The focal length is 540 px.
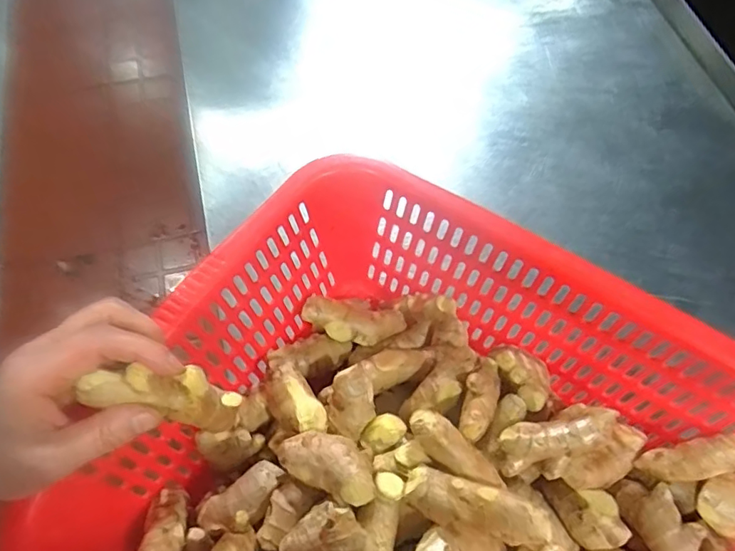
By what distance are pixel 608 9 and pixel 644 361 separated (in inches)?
21.07

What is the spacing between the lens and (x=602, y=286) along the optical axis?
348 mm

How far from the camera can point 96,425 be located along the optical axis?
264mm

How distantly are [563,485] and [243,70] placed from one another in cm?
52.9

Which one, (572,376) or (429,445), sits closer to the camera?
(429,445)

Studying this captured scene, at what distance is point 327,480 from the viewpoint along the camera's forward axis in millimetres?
340

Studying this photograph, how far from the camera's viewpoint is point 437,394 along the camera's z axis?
1.266 ft

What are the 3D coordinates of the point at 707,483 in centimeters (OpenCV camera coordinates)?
(22.5, 13.8, 35.5)

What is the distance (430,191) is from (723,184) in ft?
1.240

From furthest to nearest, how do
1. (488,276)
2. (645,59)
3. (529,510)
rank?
1. (645,59)
2. (488,276)
3. (529,510)

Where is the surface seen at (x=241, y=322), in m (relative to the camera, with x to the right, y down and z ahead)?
(-0.090, 0.033, 0.380)

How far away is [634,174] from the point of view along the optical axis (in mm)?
565

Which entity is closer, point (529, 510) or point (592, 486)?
point (529, 510)

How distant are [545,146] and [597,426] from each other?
330mm

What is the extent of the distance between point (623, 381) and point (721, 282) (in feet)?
0.698

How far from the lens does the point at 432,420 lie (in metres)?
0.353

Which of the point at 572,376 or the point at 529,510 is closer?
the point at 529,510

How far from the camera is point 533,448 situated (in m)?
0.357

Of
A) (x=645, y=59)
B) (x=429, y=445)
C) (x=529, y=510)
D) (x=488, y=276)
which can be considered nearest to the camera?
(x=529, y=510)

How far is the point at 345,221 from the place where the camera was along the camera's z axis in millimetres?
415

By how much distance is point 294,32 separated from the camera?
0.646 metres

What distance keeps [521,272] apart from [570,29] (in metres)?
0.455

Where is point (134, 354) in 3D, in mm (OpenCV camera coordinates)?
(-116, 40, 267)
